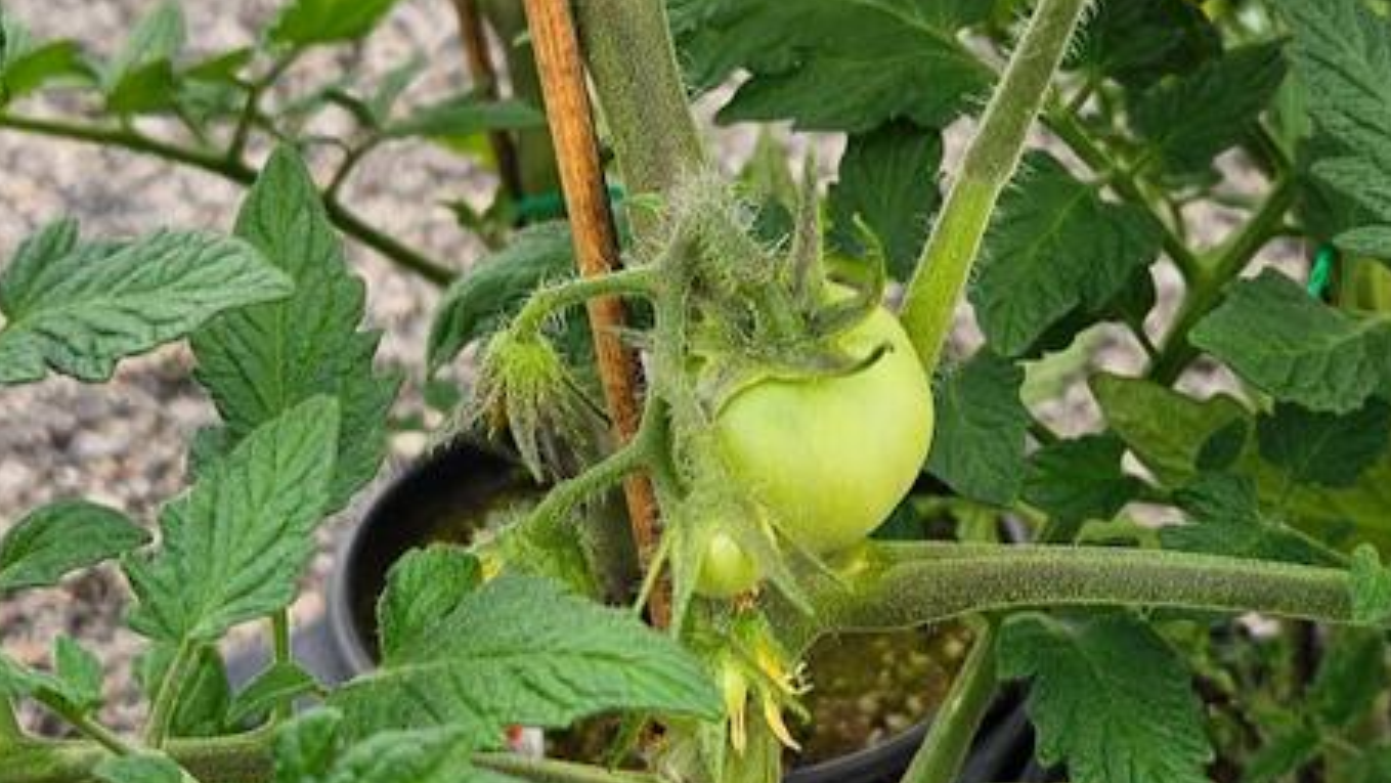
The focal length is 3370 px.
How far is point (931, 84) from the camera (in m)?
0.80
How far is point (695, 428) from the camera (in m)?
0.62
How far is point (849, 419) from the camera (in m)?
0.61
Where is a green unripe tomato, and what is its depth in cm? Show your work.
Position in the image: (824, 446)
Endpoints: (704, 588), (910, 342)
Apparent size = √((910 − 704)² + (588 − 342)²) = 321 px
Actual size ≈ 5.9 cm
Depth = focal length × actual size ÷ apparent size = 3370 × 5.9 ÷ 321 = 61.9 cm
